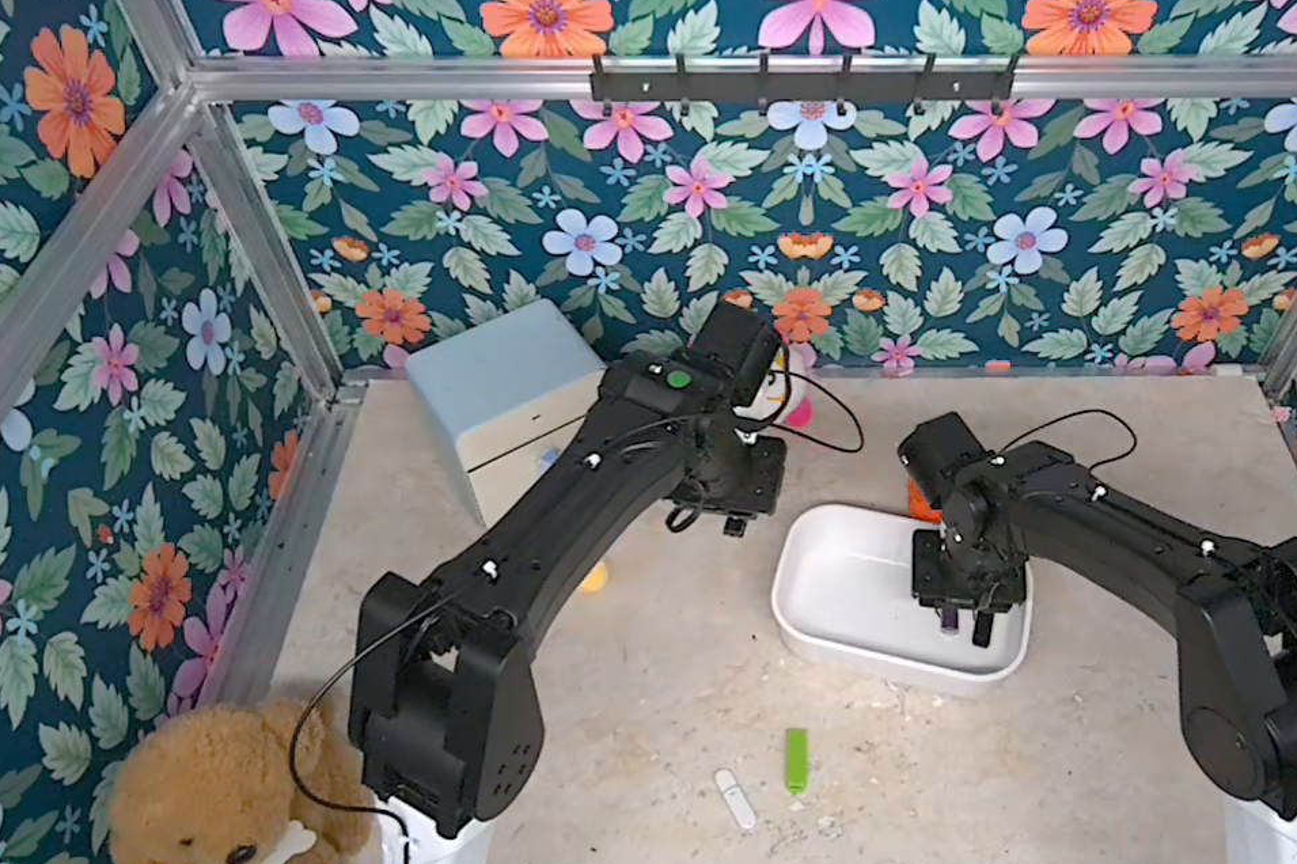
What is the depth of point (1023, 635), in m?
0.927
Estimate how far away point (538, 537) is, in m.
0.562
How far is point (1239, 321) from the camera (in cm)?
121.7
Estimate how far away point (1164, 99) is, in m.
0.993
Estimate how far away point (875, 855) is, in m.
0.870
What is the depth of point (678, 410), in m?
0.637
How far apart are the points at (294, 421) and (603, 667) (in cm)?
55.3
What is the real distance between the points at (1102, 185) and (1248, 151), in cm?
14.7
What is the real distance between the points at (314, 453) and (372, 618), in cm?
77.2
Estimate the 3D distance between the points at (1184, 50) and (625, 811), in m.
0.884
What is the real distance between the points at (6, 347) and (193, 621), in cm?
37.9
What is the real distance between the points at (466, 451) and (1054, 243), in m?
0.680
